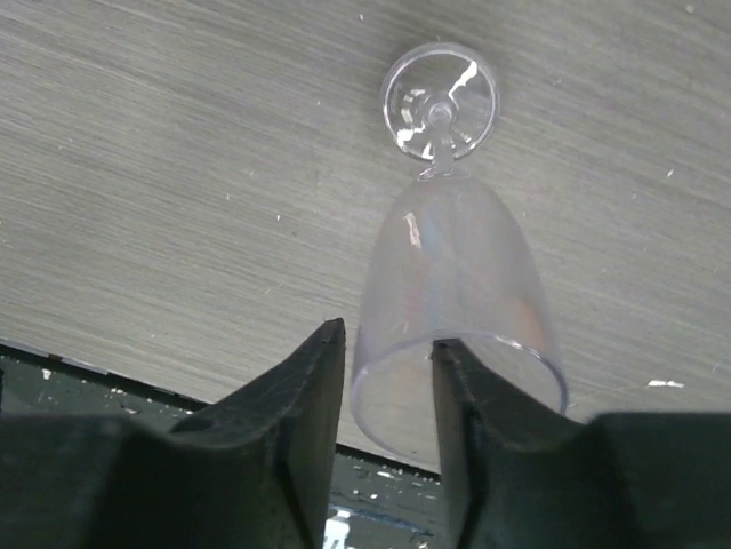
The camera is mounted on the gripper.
Range to the spot at (628,251)? No need to be exact. Don't use digits. -> thirteen inches
Range to the spot at (182,262)? No need to be exact. Don't use digits. -> fourteen inches
Range to the spot at (707,316)? No need to be exact. Don't use digits. -> thirteen inches
Range to the spot at (348,132)? No need to be exact. Don't use digits. -> twelve inches
Range to the spot at (592,395)? No need to be exact. Don't use digits. -> fifteen inches
Range to the spot at (628,308)? No need to be exact. Don't use digits. -> thirteen inches
